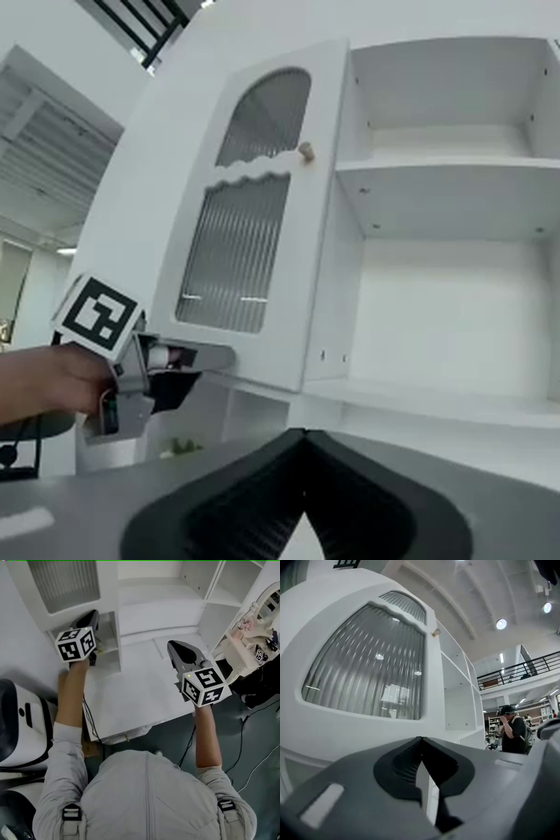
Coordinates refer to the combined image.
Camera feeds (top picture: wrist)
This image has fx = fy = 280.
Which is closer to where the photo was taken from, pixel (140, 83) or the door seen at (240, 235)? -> The door seen at (240, 235) is the nearer one.
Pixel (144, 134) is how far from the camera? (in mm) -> It's 1251 mm away.
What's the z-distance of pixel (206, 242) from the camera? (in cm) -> The camera is 47.2 cm from pixel (206, 242).
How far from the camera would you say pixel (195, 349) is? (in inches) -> 11.5 in or so.
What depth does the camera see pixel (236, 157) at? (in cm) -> Looks like 49.3 cm.
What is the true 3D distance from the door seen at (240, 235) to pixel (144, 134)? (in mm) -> Looks like 1190 mm.
